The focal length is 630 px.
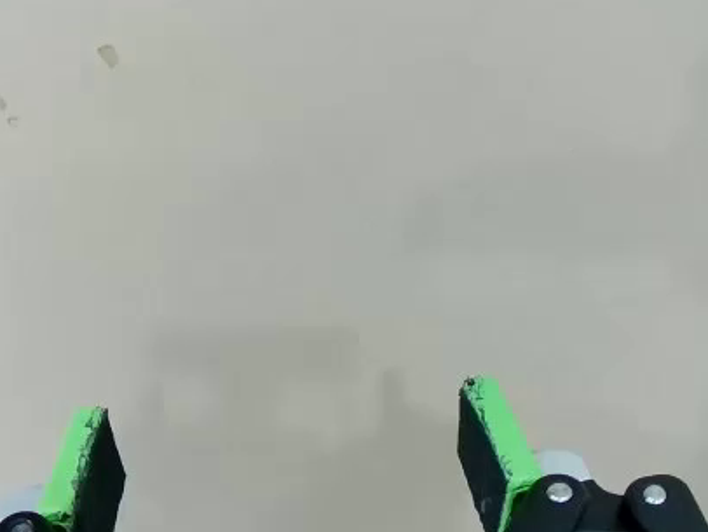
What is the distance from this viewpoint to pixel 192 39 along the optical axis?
26.4 cm

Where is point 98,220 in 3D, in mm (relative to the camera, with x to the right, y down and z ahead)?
(-112, -20, 260)

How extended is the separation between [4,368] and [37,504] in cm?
18.8

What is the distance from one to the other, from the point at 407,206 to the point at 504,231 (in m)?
0.041

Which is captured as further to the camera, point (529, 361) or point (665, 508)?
point (529, 361)

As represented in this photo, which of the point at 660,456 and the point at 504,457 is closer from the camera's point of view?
the point at 504,457

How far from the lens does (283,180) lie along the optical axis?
257 mm

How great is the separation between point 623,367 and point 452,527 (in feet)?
0.317

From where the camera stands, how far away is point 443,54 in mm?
258

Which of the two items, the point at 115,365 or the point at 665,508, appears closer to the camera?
the point at 665,508

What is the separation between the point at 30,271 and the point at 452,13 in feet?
0.728

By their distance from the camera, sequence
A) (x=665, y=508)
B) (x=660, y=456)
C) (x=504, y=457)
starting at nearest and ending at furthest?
1. (x=665, y=508)
2. (x=504, y=457)
3. (x=660, y=456)

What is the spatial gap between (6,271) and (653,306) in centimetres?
28.7

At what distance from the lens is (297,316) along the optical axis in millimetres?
252

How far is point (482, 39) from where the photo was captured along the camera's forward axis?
0.257 metres

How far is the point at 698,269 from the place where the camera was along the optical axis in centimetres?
24.5

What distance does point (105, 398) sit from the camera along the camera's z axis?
25.3cm

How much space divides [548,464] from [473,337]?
13.9 cm

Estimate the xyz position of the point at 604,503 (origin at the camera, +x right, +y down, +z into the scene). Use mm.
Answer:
(45, 42, 100)

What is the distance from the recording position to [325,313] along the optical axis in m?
0.252

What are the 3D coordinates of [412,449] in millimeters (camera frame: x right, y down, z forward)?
(24, 74, 246)

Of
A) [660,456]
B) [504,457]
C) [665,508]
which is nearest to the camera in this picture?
[665,508]

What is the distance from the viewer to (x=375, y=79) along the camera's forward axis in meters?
0.258
